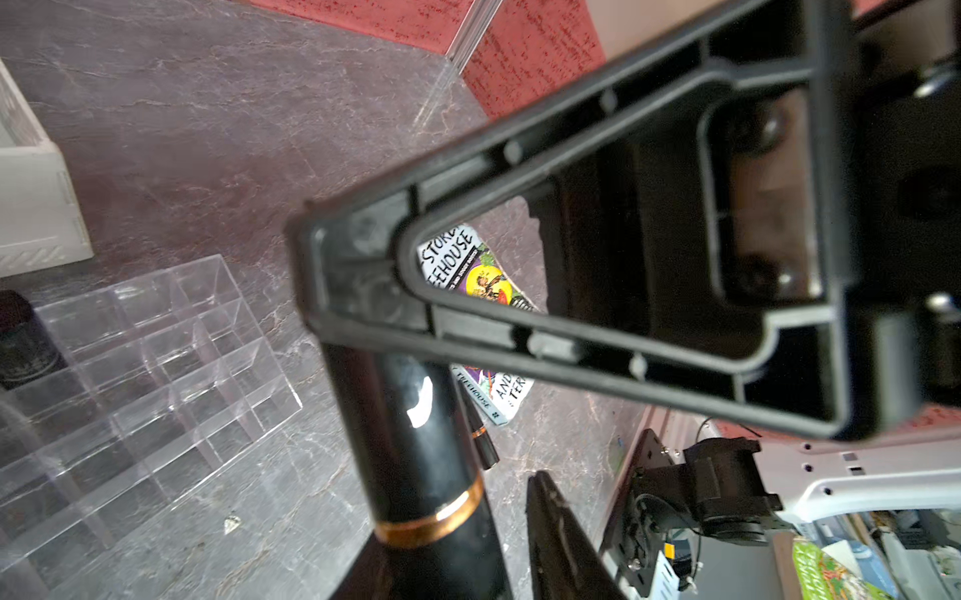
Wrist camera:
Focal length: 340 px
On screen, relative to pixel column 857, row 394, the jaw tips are lower.
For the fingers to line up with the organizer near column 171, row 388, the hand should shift 188 mm to the left.
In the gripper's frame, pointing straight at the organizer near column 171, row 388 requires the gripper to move down.
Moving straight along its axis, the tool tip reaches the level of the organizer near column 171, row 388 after 100 mm.
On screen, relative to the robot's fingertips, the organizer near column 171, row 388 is higher.
